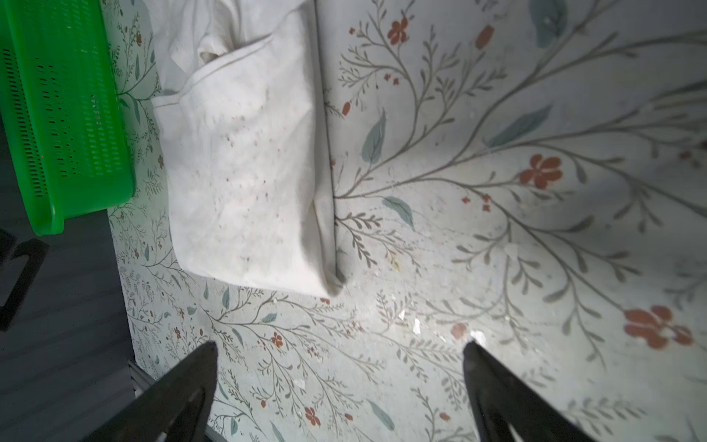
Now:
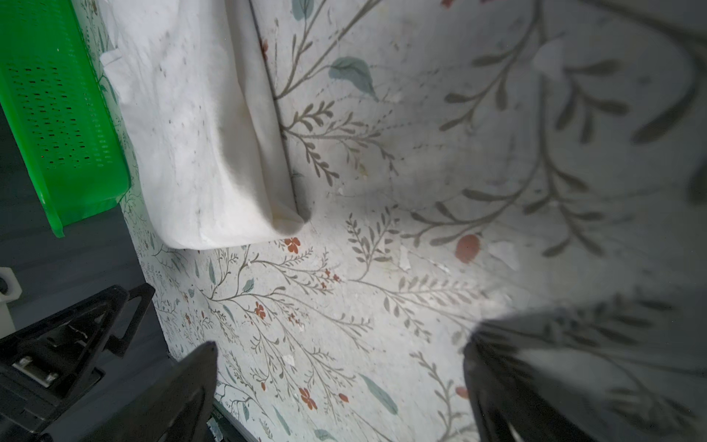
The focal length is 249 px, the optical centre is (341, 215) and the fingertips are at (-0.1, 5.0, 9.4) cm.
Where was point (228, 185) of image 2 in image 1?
[300, 260]
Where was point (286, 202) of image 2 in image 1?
[332, 270]
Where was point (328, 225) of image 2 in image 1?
[361, 292]
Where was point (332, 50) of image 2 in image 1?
[387, 189]
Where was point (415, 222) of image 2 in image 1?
[428, 307]
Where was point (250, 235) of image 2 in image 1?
[303, 292]
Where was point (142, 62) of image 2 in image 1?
[205, 123]
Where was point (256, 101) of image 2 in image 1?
[322, 200]
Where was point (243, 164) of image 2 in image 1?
[312, 246]
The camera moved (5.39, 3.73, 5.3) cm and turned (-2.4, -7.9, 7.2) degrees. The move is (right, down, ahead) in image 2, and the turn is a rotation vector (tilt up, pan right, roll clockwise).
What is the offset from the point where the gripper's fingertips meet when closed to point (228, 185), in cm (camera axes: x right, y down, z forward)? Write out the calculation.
In image 1: (300, 260)
Lens distortion: small
Corrected for the turn = (300, 260) rotated by (2.4, 7.9, -7.2) degrees = (340, 251)
Shift in x = 340 - 228 = 112 px
Pixels from centre = 340 - 341 = -1 px
Depth = (focal length * move right - pixels from centre * move ahead) / shift = (249 * 5.39 - (-1) * 5.3) / 112 = (1342.11 - (-5.3)) / 112 = 1347.41 / 112 = 12.0 cm
Right of the camera = (x - centre x) * depth / focal length = (228 - 341) * 12.0 / 249 = -5.4 cm
Down from the camera = (y - centre y) * depth / focal length = (185 - 215) * 12.0 / 249 = -1.4 cm
Offset = (right, down, depth) - fingertips = (-5.4, -1.4, 12.0) - (-0.1, 5.0, 9.4) = (-5.3, -6.4, 2.6) cm
Would closing now pinch that exact spot? no
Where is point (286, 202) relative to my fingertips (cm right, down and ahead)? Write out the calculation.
In image 1: (332, 270)
Lens distortion: small
Corrected for the turn = (332, 270) rotated by (2.4, 7.9, -7.2) degrees = (373, 258)
Shift in x = 373 - 286 = 87 px
Pixels from centre = 373 - 341 = 32 px
Depth = (focal length * move right - pixels from centre * move ahead) / shift = (249 * 5.39 - 32 * 5.3) / 87 = (1342.11 - 169.6) / 87 = 1172.51 / 87 = 13.5 cm
Right of the camera = (x - centre x) * depth / focal length = (286 - 341) * 13.5 / 249 = -3.0 cm
Down from the camera = (y - centre y) * depth / focal length = (202 - 215) * 13.5 / 249 = -0.7 cm
Offset = (right, down, depth) - fingertips = (-3.0, -0.7, 13.5) - (-0.1, 5.0, 9.4) = (-2.9, -5.7, 4.1) cm
Would closing now pinch that exact spot? no
